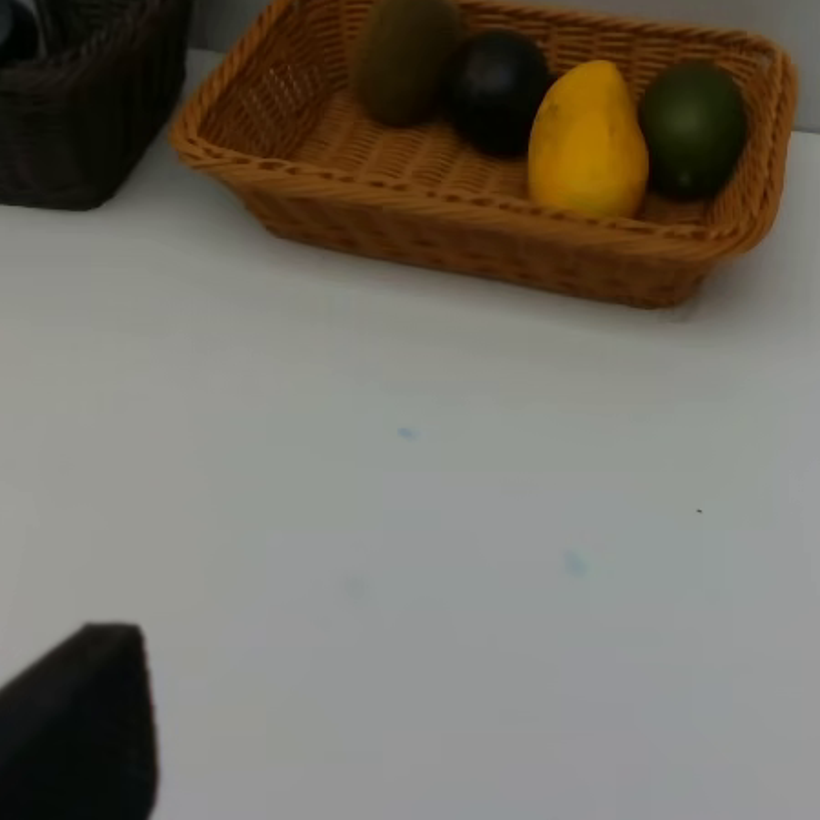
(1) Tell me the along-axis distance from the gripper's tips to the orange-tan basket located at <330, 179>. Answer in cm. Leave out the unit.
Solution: 44.0
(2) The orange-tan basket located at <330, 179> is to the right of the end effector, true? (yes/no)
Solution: no
